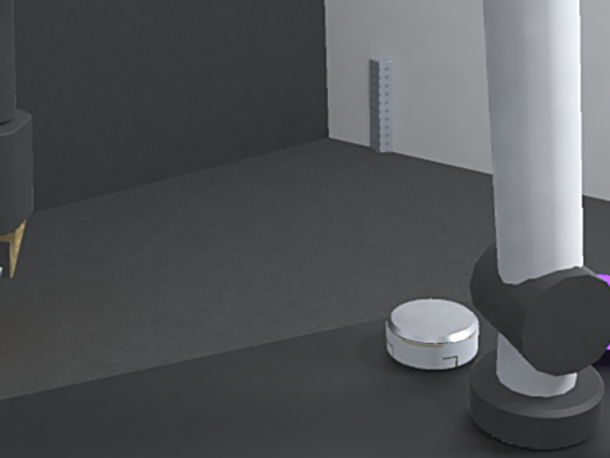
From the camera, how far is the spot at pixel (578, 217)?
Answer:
547mm.
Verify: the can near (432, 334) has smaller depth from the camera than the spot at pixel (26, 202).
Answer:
No.
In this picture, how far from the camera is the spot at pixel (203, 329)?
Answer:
2285mm.
